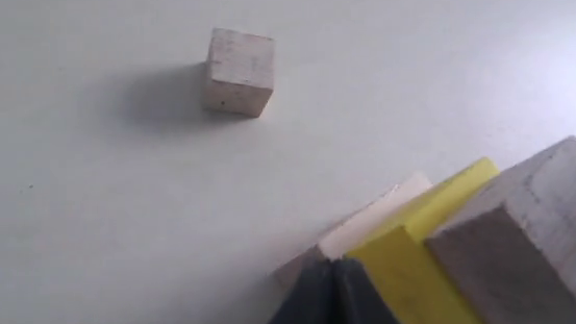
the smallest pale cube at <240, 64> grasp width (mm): 41
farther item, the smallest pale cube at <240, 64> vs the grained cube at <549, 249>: smallest pale cube
